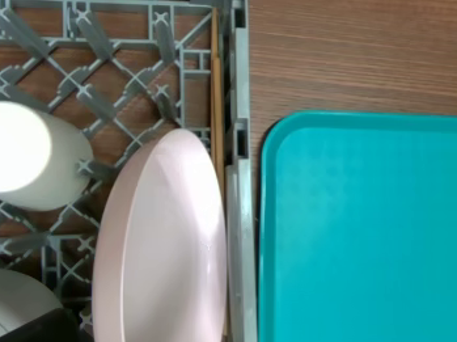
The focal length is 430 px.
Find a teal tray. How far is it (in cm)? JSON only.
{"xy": [405, 224], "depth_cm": 42.8}
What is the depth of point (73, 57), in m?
0.371
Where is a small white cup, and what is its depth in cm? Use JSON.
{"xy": [17, 150], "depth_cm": 25.8}
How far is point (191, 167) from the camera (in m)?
0.306
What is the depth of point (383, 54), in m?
0.437
